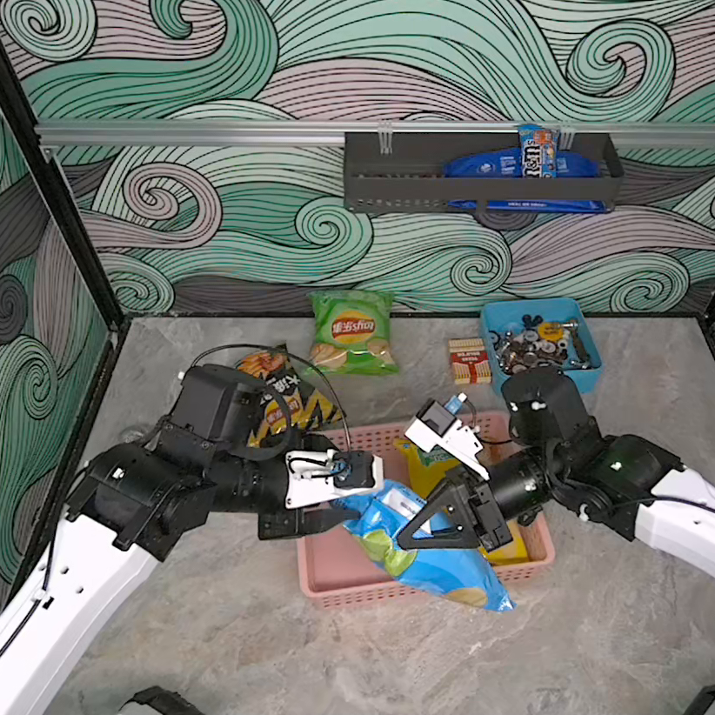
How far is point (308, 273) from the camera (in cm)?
120.2
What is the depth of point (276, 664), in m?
0.82
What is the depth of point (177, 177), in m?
1.05
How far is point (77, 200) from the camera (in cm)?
107.6
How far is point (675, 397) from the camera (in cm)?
111.4
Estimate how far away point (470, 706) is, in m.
0.80
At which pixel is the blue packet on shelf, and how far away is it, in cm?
(494, 163), 94.9 cm
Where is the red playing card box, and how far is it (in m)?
(471, 365), 1.135 m
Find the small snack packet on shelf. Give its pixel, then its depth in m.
(538, 143), 0.924 m
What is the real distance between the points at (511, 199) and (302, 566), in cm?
58.6
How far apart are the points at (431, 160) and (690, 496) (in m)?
0.65
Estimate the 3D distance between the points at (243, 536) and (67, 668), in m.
0.52
